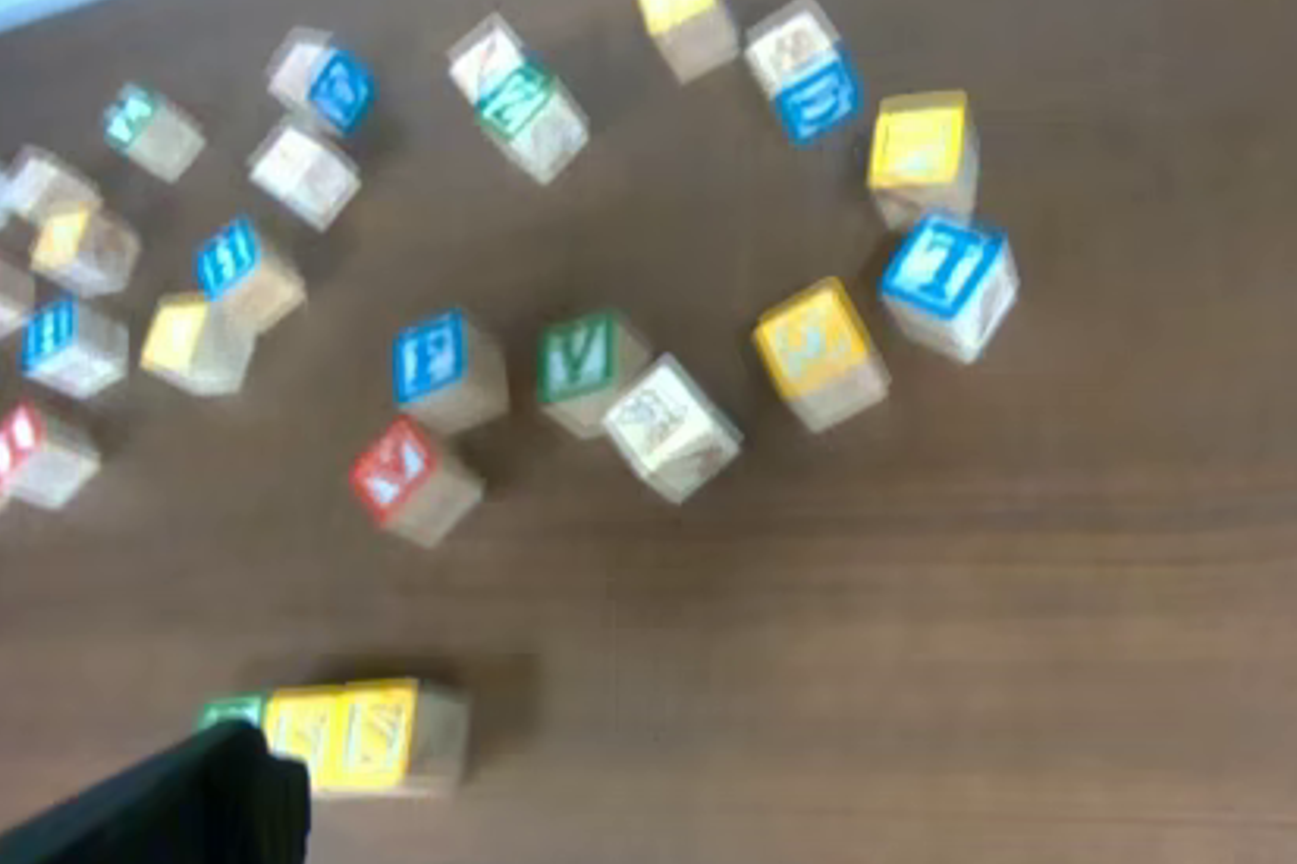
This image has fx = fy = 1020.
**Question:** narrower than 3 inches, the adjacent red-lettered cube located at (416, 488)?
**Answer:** yes

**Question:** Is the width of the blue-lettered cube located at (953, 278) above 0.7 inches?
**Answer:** yes

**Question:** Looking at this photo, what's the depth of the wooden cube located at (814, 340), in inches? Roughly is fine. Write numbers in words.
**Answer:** thirteen inches

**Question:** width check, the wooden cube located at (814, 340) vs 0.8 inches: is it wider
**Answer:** yes

